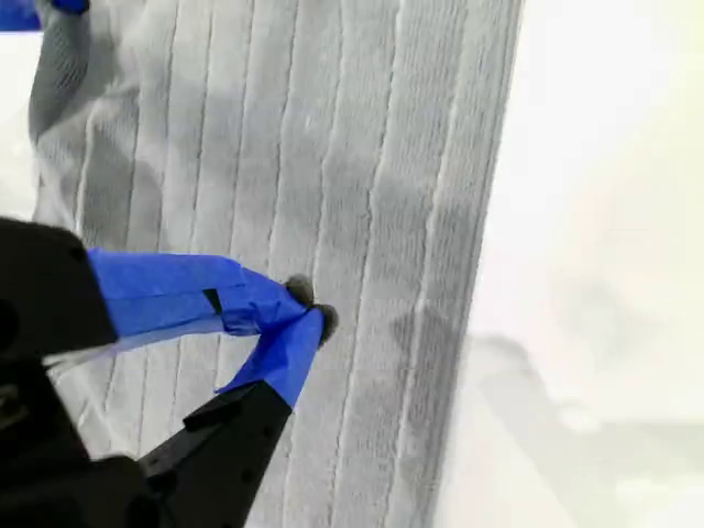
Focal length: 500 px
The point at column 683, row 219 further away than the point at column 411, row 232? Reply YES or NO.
NO.
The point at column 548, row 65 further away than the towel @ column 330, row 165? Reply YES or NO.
NO.
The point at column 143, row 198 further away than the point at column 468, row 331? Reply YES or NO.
YES.
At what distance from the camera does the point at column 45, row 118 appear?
Approximately 279 mm.
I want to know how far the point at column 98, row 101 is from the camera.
Approximately 268 mm.
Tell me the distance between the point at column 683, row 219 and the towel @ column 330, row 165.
Approximately 118 mm.
